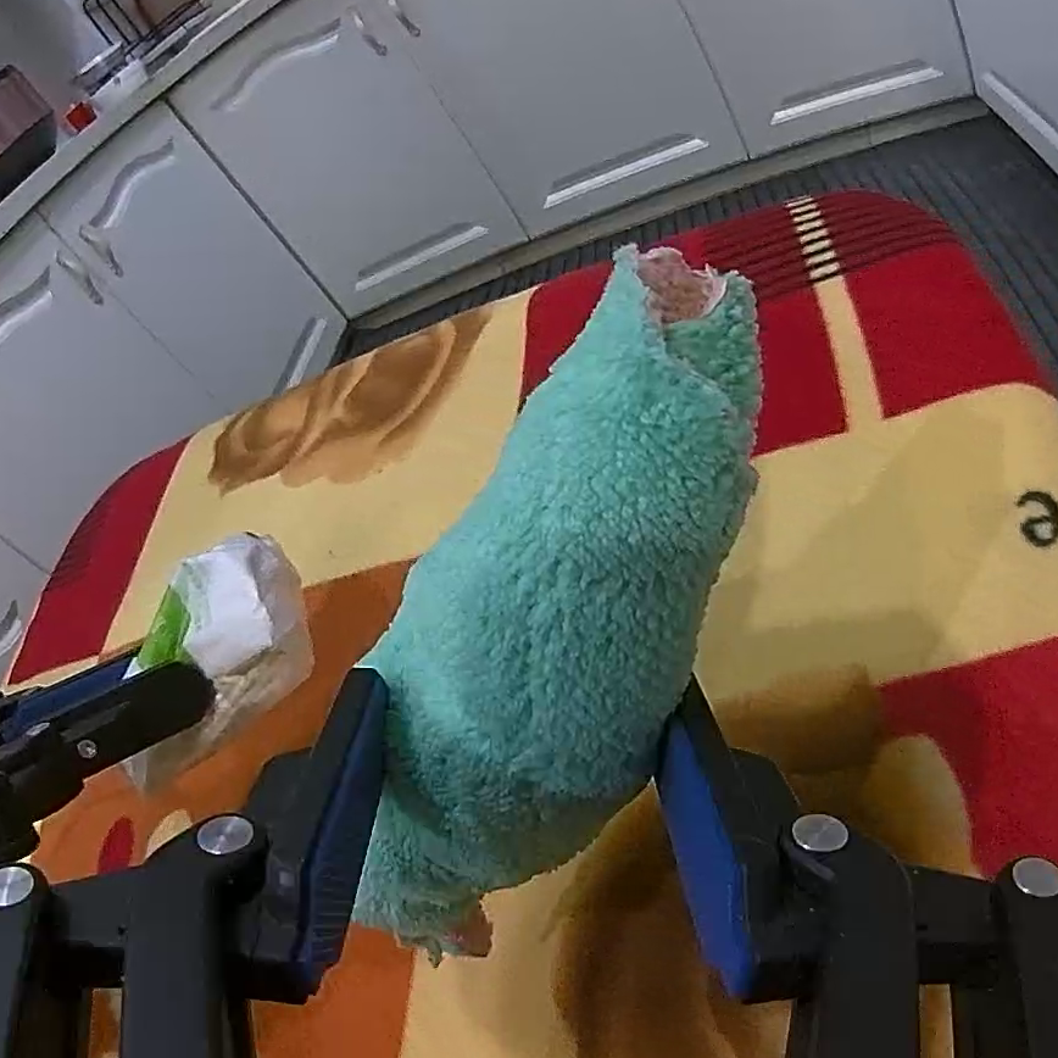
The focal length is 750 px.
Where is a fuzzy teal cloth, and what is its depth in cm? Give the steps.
Position in the image: (535, 656)
Edges: (438, 541), (690, 672)
Span in pixels = sqrt((690 - 438)^2 + (672 - 541)^2) = 284 px
Real span: about 4.2 cm
Distance = focal length * real span / span in pixels = 750 * 4.2 / 284 = 11.1 cm
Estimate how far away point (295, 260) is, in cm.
149.8
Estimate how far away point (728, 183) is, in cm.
127.2
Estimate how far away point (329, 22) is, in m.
1.090
